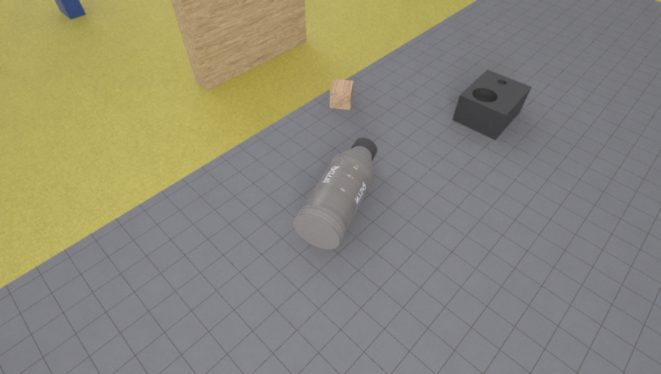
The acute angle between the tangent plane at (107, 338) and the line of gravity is 90 deg.
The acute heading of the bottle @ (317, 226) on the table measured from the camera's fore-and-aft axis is 25 deg.
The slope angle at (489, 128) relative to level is 90 deg.
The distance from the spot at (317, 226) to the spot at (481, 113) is 28.3 cm.
